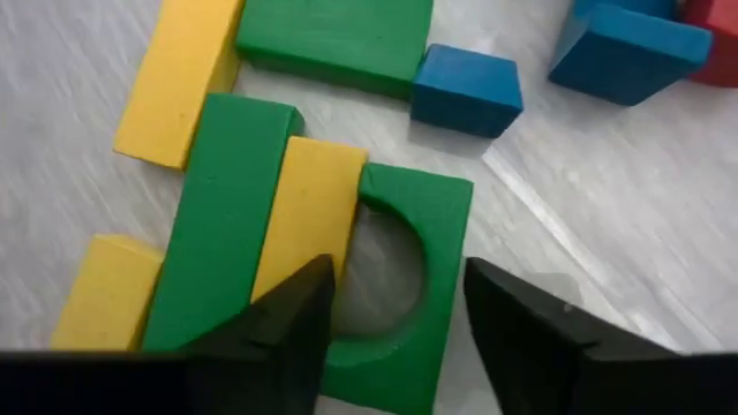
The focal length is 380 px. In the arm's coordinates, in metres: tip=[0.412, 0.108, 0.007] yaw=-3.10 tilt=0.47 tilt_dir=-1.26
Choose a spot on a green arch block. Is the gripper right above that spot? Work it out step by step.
Green arch block: pixel (446, 244)
Where the gripper would land: (405, 268)
Offset right in the picture ≈ 0.011 m
Offset up in the picture ≈ 0.008 m
Picture right, in the arm's axes = (cos(yaw), sin(yaw)) = (cos(-3.10), sin(-3.10)) = (-0.999, -0.042)
Picture up, in the arm's axes = (-sin(yaw), cos(yaw)) = (0.042, -0.999)
Move = offset right * picture right + offset up * picture up = 0.011 * (-0.999, -0.042) + 0.008 * (0.042, -0.999) = (-0.011, -0.008) m
Target = tip + move = (0.412, 0.108) + (-0.011, -0.008) = (0.401, 0.100) m
Distance to move = sqrt((-0.011)^2 + (-0.008)^2) = 0.014 m
Lined up (within 0.02 m)? 0.014 < 0.02, so yes
